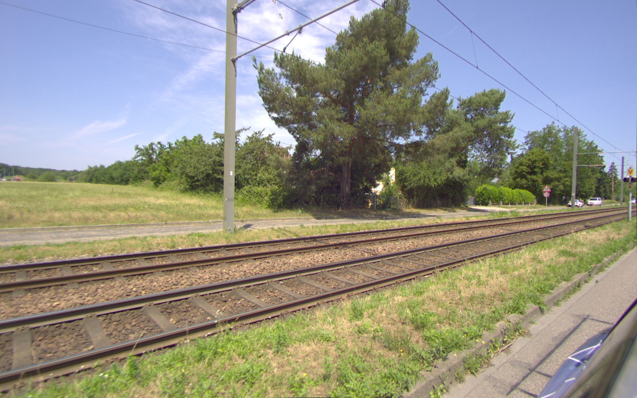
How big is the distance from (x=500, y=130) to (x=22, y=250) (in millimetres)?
38218

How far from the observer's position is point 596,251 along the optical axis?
8081mm

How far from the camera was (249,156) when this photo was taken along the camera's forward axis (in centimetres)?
3489

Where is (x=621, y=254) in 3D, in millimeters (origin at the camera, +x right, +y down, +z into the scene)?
(7868, 1457, 8424)

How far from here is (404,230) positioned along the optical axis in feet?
50.8

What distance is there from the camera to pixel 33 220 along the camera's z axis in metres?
13.5

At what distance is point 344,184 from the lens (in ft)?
84.3

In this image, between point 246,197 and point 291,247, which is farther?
point 246,197

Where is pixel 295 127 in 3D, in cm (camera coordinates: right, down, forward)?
(-119, -412, 2072)

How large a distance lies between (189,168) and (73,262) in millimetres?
34409

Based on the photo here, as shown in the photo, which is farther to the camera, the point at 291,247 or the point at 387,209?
the point at 387,209

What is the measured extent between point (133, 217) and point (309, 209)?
1209 centimetres

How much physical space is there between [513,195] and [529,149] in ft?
82.9

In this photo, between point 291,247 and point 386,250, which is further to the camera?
point 386,250

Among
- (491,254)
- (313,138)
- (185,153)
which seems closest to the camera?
(491,254)

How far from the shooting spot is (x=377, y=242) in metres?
11.5

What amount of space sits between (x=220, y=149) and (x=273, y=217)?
18436mm

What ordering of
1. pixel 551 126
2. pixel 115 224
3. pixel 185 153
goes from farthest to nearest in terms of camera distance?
1. pixel 551 126
2. pixel 185 153
3. pixel 115 224

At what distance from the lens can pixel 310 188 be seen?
23160 millimetres

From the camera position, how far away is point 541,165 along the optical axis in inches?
2294

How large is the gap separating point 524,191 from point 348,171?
4133 cm

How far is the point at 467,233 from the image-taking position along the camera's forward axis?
14.7m

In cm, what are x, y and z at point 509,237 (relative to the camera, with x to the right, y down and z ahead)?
(840, 176, 1420)
